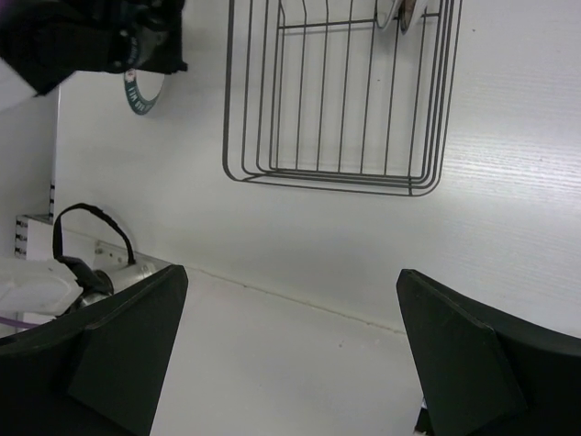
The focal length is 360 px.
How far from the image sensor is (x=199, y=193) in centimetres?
58.9

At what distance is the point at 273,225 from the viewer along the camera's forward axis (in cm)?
54.2

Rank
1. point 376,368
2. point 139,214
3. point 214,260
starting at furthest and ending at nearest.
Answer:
point 139,214
point 214,260
point 376,368

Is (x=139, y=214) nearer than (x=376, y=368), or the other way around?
(x=376, y=368)

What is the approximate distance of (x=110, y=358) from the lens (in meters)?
0.088

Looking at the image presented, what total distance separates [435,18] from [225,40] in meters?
0.295

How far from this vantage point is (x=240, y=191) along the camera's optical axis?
1.836 ft

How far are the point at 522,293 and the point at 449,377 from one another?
1.315ft

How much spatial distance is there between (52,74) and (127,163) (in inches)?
14.94

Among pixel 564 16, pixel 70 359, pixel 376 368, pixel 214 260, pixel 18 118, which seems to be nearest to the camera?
pixel 70 359

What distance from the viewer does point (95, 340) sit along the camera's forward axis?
0.082m

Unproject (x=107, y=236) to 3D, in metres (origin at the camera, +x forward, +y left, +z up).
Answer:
(0.676, 0.342, -0.034)

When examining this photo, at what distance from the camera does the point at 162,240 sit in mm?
627

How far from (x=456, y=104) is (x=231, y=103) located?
1.035ft

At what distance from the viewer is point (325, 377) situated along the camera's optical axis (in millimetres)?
525

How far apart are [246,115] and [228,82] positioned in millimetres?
58

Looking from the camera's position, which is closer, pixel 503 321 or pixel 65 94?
pixel 503 321

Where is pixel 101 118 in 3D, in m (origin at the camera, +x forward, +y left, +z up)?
(0.658, 0.343, 0.180)

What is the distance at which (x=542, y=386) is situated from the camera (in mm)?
62

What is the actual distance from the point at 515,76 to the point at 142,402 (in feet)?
1.564

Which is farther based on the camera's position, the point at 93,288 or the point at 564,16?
the point at 93,288

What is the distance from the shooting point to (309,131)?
0.507 m

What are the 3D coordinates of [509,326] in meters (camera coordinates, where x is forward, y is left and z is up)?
(0.084, -0.052, -0.026)
